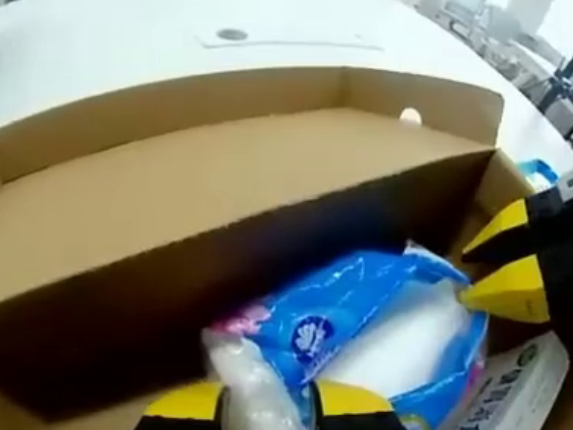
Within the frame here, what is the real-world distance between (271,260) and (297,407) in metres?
0.059

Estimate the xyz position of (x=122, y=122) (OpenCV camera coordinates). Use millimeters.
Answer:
(-111, -66, 193)

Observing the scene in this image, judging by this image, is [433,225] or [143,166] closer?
[143,166]

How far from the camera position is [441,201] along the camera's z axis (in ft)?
0.567

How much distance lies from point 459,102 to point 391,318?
157 millimetres

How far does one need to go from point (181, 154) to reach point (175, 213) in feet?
0.234

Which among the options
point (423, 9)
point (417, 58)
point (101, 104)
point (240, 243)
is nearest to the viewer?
point (240, 243)

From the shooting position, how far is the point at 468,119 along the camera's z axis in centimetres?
18.7

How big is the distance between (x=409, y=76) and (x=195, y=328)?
0.229m

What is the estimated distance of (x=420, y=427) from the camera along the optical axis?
104mm

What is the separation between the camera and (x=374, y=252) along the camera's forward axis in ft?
0.484

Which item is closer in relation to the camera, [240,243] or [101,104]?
[240,243]

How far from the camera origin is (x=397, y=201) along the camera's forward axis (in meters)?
0.143

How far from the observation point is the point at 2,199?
131 millimetres

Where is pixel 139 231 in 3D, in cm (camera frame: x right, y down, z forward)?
(-4.5, 0.5, 9.2)

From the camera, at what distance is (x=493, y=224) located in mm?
150

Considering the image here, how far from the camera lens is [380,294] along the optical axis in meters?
0.134

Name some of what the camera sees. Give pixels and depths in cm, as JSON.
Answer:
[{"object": "white printed booklet", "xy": [516, 414], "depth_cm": 9.7}]
